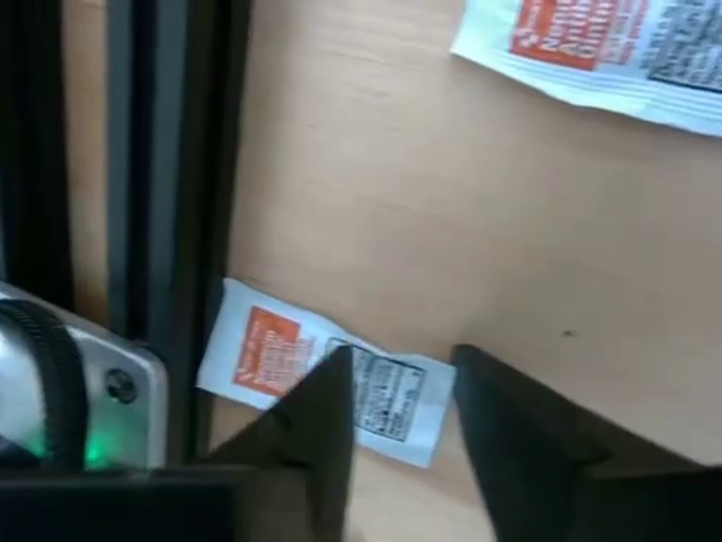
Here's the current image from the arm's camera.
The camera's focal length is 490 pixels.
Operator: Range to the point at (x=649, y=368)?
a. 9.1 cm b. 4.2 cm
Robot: a
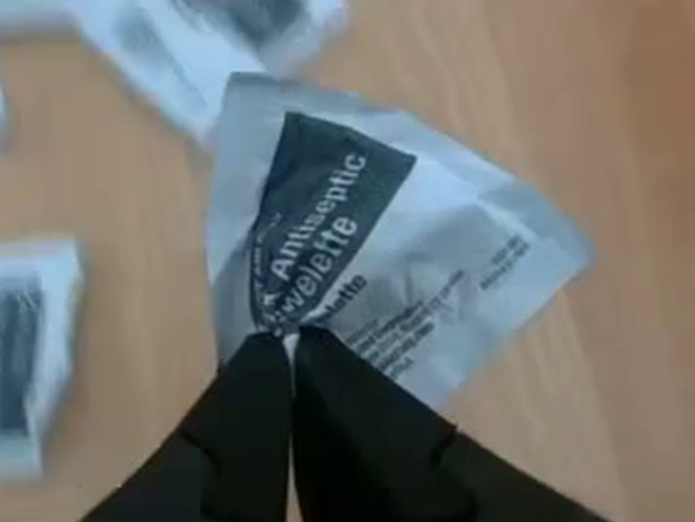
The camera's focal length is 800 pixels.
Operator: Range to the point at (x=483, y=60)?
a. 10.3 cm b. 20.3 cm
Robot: b
